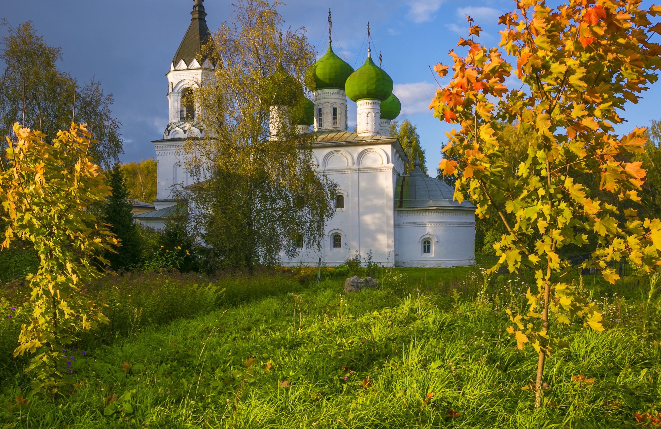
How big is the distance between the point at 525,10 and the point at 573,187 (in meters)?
1.25

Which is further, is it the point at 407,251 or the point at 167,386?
the point at 407,251

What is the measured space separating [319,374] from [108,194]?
264 cm

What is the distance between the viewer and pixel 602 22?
294cm

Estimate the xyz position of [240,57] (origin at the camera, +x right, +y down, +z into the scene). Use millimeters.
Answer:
(-2448, -4285, 12814)

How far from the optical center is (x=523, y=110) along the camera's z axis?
11.1 ft

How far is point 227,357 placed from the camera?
4.88m

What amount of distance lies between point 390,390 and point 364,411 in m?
0.59

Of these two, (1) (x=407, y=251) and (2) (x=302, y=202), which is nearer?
(2) (x=302, y=202)

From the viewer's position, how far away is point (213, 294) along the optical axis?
7842 mm

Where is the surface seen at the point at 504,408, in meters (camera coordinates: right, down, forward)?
(1.26, 1.40, 3.54)

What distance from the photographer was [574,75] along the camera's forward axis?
2891 mm

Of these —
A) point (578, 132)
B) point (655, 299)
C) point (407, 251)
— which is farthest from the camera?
point (407, 251)

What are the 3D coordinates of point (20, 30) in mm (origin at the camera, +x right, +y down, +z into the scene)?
(-11005, -6524, 16620)

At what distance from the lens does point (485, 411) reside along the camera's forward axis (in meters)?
3.51

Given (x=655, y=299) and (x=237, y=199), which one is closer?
(x=655, y=299)

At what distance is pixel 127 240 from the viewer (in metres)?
13.9

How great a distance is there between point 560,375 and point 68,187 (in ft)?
15.1

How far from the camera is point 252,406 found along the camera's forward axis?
11.7 feet

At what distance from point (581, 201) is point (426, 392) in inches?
71.3

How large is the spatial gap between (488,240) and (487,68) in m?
11.4

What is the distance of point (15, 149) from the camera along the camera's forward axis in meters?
4.30

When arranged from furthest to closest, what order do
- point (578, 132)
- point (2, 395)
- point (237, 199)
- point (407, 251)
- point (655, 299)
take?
point (407, 251) → point (237, 199) → point (655, 299) → point (2, 395) → point (578, 132)
